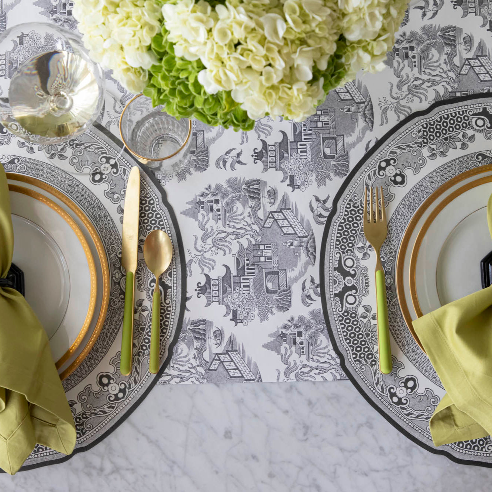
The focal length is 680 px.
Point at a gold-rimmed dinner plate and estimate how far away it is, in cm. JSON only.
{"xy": [60, 268], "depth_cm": 72.9}
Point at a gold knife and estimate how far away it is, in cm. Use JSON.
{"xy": [130, 264], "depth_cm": 73.1}
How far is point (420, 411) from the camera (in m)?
0.725
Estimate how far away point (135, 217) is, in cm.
73.7
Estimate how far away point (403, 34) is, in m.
0.747
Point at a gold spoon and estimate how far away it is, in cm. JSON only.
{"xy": [157, 267], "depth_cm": 73.4}
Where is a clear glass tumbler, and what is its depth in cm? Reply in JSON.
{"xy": [155, 134], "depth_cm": 74.0}
